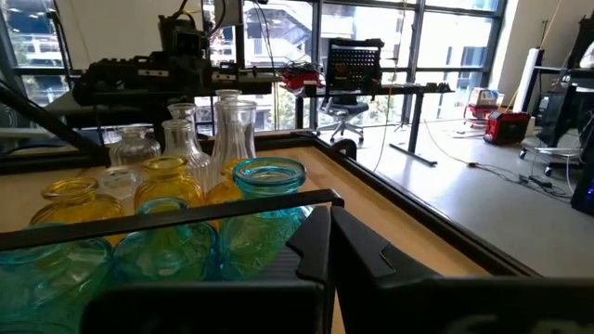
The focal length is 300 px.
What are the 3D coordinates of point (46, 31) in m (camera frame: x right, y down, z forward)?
(-2.425, -1.293, 2.844)

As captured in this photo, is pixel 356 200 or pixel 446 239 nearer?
pixel 446 239

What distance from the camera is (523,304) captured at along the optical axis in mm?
36

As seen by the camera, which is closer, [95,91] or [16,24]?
[95,91]

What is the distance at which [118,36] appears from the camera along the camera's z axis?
2.69m

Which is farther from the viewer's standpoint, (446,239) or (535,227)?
(535,227)

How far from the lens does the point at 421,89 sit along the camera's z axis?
2891 mm

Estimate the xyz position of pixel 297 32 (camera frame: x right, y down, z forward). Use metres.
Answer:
(-0.066, -1.638, 3.651)

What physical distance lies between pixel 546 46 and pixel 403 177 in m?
3.44

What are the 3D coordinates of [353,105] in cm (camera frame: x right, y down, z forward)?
(60.9, -75.7, 368.2)

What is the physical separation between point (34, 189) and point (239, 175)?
0.57 meters

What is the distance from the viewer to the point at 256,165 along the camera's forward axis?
0.640ft

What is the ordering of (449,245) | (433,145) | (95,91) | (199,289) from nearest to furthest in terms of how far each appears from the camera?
(199,289), (449,245), (95,91), (433,145)

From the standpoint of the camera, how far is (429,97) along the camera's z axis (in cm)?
441.4

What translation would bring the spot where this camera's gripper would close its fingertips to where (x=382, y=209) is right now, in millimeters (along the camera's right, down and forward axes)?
(121, 50, 390)

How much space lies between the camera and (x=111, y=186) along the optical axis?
0.948ft

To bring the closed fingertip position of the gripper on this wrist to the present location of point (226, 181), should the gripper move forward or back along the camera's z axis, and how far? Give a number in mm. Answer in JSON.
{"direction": "forward", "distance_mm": 151}

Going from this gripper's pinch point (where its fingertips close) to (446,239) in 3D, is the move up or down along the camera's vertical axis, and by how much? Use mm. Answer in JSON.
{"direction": "down", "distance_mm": 81}

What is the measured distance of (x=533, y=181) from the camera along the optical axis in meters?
2.84

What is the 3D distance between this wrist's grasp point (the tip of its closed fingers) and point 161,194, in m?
0.17

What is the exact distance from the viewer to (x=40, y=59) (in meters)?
2.90

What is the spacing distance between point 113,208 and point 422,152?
3.76 m

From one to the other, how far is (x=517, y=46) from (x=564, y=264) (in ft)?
12.69

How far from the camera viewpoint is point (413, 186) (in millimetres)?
2768

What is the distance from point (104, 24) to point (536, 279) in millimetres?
3399

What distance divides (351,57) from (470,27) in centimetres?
296.2

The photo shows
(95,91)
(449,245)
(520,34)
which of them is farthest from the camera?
(520,34)
